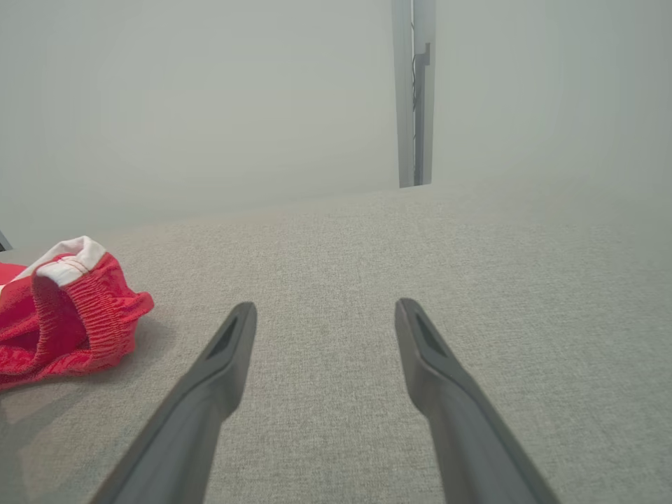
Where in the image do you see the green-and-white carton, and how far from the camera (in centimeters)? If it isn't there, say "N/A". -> N/A
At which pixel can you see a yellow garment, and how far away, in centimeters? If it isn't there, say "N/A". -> N/A
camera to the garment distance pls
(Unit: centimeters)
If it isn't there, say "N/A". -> 23.6
